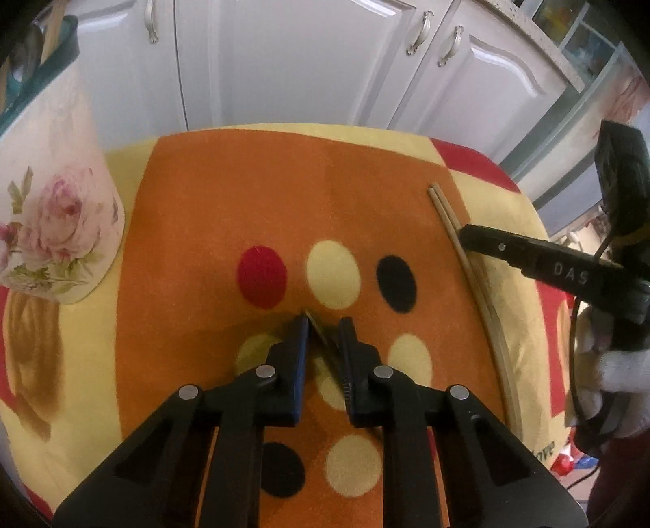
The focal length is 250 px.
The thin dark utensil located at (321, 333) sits 12.7 centimeters from the camera.
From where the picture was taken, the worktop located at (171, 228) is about 13.1 centimeters away.
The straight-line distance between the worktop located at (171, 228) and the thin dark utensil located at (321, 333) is 10.8 centimeters.
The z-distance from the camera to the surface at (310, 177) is 16.5 centimeters.
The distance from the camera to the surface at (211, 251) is 13.2 centimeters.
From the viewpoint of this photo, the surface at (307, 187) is 16.1 centimeters away.
